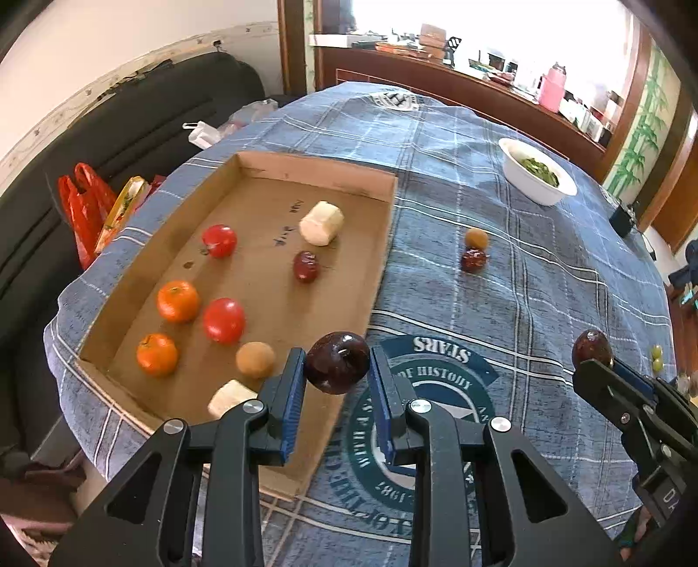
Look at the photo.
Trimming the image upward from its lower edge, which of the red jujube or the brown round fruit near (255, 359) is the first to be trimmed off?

the brown round fruit

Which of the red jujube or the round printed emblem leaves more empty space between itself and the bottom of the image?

the red jujube

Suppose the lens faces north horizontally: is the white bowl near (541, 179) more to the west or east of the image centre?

east

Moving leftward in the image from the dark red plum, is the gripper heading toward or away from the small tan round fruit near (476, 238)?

away from

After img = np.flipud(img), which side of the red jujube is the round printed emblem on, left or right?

right

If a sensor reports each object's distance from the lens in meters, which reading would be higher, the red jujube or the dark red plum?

the red jujube

